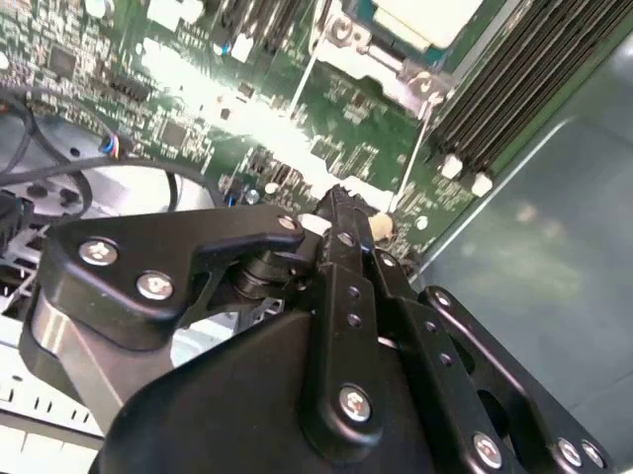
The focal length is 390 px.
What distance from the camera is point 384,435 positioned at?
0.067 metres

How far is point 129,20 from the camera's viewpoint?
0.571 feet

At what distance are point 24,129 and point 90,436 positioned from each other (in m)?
0.173

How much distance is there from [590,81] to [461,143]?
0.211 ft

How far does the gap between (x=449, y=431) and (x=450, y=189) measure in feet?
0.573

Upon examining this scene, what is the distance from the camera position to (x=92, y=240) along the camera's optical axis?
71mm

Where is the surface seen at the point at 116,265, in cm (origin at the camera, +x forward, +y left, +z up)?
(6.9, 3.5, -0.5)

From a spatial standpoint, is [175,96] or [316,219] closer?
[316,219]

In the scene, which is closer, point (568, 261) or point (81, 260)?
point (81, 260)

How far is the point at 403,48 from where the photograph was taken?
0.175 metres

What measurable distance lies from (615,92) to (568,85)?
0.069 ft

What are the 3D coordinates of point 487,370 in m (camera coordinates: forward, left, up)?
(0.099, -0.044, -0.035)

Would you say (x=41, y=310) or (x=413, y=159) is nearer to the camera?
(x=41, y=310)

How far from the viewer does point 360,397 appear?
0.065m

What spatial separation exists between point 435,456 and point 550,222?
154 millimetres

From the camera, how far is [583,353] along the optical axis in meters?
0.233

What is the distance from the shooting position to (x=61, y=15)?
173 mm

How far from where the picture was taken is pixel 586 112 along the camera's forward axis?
18.1cm

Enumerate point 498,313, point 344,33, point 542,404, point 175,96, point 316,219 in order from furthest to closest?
1. point 498,313
2. point 175,96
3. point 344,33
4. point 316,219
5. point 542,404

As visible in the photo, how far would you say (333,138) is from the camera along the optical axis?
0.205m

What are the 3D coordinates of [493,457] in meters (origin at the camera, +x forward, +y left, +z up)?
(0.065, -0.030, -0.037)

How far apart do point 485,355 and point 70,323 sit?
0.308 ft

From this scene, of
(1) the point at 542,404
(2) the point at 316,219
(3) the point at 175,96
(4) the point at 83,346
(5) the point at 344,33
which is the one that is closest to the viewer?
(4) the point at 83,346
